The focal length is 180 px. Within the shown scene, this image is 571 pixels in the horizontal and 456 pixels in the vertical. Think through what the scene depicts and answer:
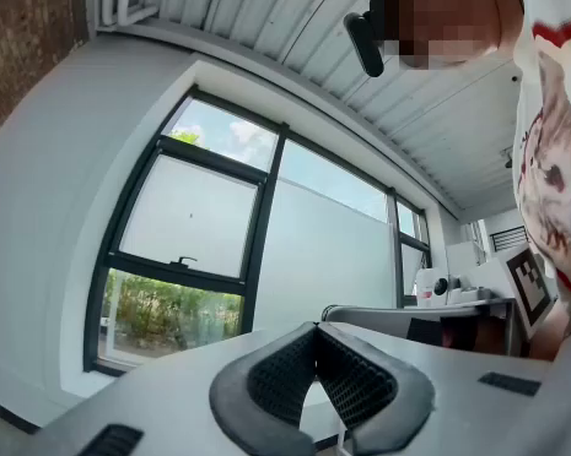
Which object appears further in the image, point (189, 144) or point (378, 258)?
point (378, 258)

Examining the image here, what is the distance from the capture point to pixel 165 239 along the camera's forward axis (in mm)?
1090

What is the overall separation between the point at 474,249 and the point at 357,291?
183.8 cm

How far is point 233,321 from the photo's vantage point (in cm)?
114.2

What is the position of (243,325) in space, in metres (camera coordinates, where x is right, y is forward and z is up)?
(-0.271, 1.068, -0.600)

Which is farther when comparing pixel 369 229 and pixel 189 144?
pixel 369 229

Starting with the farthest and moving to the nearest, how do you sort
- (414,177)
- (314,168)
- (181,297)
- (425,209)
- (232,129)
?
1. (425,209)
2. (414,177)
3. (314,168)
4. (232,129)
5. (181,297)

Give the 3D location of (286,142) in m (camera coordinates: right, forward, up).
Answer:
(-0.004, 1.782, 0.863)

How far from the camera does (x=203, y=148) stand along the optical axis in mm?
1311

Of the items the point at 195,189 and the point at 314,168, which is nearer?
the point at 195,189

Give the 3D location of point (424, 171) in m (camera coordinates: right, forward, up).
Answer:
(2.097, 2.281, 0.906)

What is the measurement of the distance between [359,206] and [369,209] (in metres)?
0.17

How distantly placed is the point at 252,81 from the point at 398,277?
8.189 ft

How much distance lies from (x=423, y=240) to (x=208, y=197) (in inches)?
115.10

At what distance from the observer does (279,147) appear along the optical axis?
5.273 ft

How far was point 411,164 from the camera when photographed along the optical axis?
2.07 meters

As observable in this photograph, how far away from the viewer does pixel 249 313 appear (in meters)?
1.11

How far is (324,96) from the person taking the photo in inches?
61.24

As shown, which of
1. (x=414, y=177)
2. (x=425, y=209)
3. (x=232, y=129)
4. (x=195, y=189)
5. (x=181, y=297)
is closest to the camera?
(x=181, y=297)

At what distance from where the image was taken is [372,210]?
2.08 meters

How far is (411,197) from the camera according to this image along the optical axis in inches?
95.32

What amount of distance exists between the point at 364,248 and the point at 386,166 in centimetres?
108.1

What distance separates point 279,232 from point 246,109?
1245 mm
